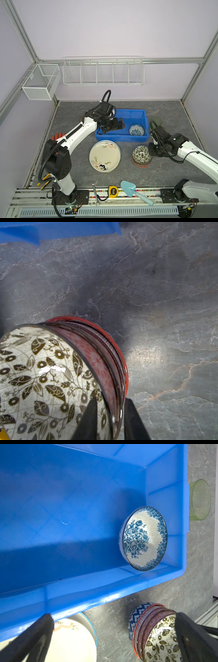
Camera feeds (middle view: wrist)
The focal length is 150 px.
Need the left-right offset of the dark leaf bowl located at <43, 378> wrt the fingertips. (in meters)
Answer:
0.067 meters left
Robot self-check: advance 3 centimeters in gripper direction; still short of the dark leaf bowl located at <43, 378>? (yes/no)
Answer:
yes
